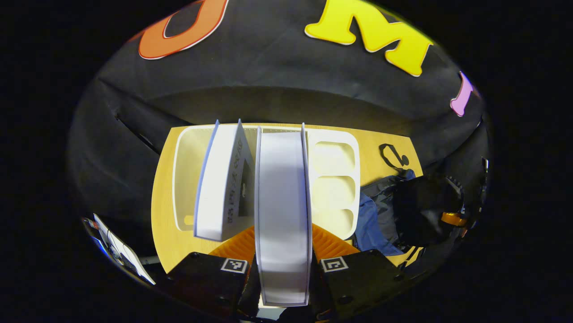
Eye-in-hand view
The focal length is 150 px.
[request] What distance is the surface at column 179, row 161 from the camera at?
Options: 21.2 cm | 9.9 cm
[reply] 21.2 cm
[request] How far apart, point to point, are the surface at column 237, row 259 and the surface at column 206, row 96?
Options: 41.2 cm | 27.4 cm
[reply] 41.2 cm
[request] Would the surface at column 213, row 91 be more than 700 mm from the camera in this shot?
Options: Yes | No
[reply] No
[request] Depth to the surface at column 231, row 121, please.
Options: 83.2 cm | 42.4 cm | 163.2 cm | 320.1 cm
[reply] 42.4 cm
